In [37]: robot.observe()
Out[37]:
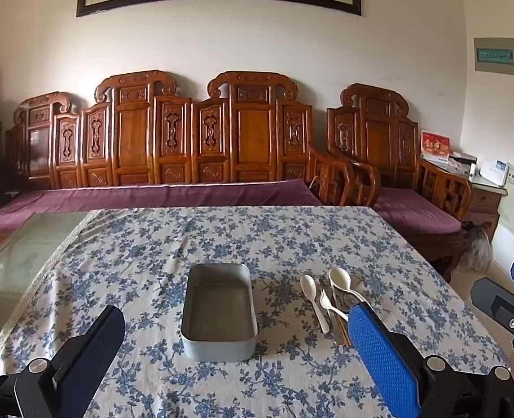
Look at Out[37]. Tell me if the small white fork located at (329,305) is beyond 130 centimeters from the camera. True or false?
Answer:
false
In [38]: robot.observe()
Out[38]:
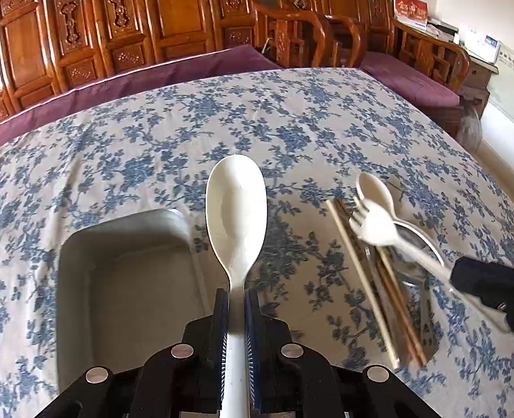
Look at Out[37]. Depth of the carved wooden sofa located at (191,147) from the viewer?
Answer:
Approximately 152 centimeters.
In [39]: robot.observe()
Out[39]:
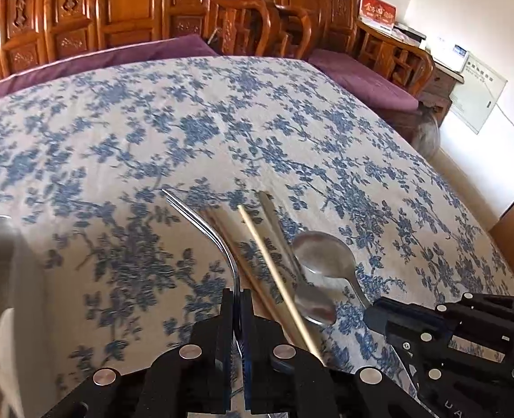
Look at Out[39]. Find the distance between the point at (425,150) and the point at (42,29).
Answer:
I get 208 centimeters.
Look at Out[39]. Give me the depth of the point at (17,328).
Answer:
About 10 centimeters from the camera.
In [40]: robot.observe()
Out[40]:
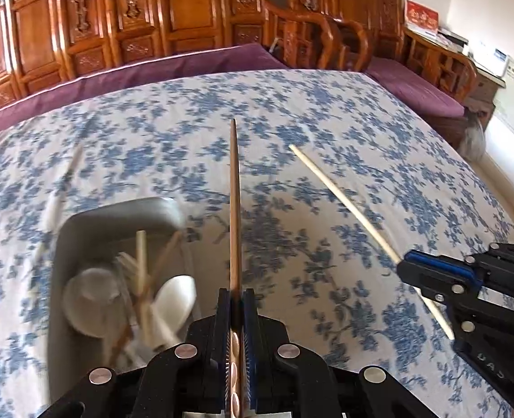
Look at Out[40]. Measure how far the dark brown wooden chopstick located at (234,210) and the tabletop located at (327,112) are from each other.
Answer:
Close to 40 centimeters.
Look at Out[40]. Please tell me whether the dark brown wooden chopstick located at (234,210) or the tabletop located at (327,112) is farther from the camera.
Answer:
The tabletop, it's more distant.
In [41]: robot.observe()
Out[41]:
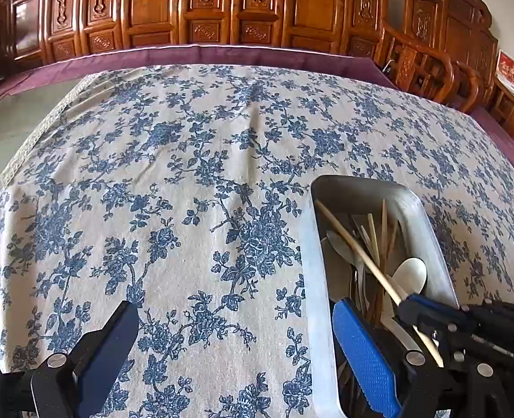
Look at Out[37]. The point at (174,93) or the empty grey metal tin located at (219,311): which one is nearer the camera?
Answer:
The empty grey metal tin located at (219,311) is nearer the lens.
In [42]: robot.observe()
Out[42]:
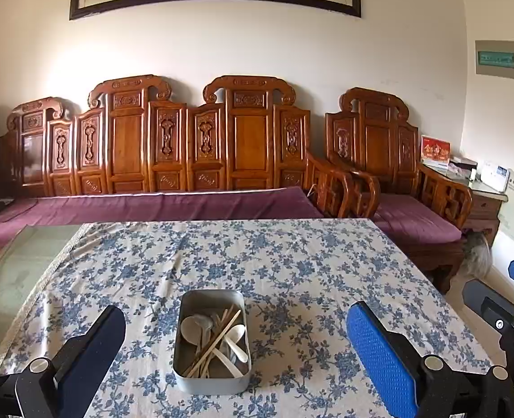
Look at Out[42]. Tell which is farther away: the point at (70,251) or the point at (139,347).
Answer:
Probably the point at (70,251).
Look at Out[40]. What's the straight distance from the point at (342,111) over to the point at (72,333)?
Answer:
That's roughly 53 centimeters.
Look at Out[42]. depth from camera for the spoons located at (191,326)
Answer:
Somewhere near 47 centimeters.
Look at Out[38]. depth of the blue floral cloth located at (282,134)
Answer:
Its depth is about 41 centimeters.
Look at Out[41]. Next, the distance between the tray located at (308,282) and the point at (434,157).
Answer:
I get 37 centimeters.
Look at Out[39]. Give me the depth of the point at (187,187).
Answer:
That's 26 centimeters.
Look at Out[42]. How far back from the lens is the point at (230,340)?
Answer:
That's 45 centimeters.
